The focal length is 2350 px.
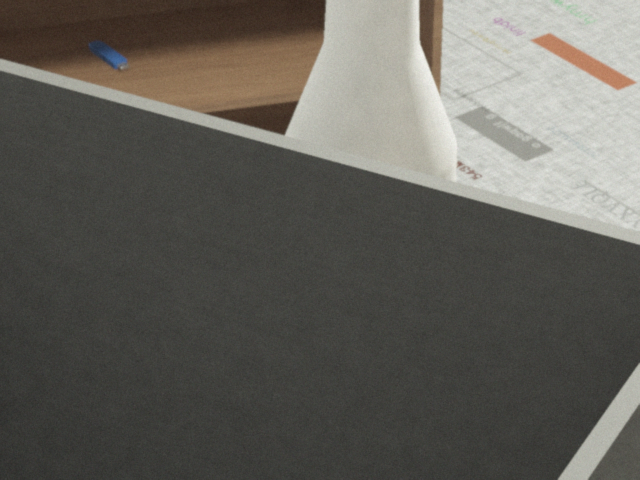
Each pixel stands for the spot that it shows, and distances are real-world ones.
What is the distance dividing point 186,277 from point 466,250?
0.10 meters

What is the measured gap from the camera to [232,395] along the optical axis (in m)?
0.70

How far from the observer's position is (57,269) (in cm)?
71.3

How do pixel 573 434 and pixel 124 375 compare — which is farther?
pixel 124 375

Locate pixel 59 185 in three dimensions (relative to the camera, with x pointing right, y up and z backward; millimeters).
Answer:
(-77, 16, -695)

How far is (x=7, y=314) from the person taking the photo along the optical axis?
733mm

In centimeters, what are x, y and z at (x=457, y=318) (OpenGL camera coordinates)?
(3.8, -2.2, -64.7)

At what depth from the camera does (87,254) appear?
0.70 m

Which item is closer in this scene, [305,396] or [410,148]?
[305,396]

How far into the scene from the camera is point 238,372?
27.46 inches

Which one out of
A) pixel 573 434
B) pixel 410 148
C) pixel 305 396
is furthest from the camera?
pixel 410 148

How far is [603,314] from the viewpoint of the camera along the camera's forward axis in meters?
0.62

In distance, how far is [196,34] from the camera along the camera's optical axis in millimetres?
1902

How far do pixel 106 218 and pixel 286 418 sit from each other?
8.0 cm

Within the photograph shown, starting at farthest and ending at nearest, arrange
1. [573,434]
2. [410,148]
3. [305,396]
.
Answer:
[410,148], [305,396], [573,434]

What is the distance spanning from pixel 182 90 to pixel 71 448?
1.09 metres

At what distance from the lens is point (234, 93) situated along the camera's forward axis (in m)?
1.82

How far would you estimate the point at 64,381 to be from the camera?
736 millimetres

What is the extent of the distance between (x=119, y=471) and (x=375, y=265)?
0.454ft

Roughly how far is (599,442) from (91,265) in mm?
218

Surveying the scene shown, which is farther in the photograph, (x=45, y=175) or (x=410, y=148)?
(x=410, y=148)

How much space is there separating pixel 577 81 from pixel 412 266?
184.7 centimetres

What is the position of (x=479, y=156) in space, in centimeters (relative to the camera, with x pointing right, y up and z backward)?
(15.9, 8.3, -233.9)
